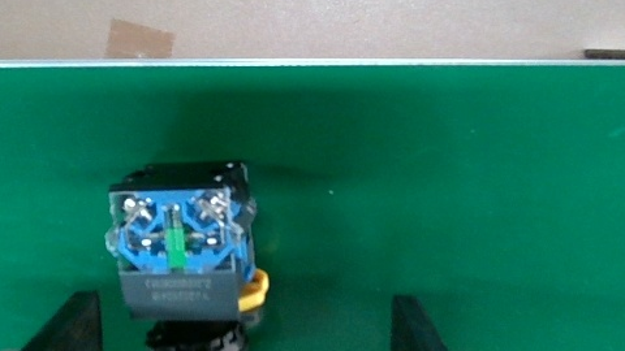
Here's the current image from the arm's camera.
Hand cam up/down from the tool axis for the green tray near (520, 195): Up
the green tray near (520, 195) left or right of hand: Right
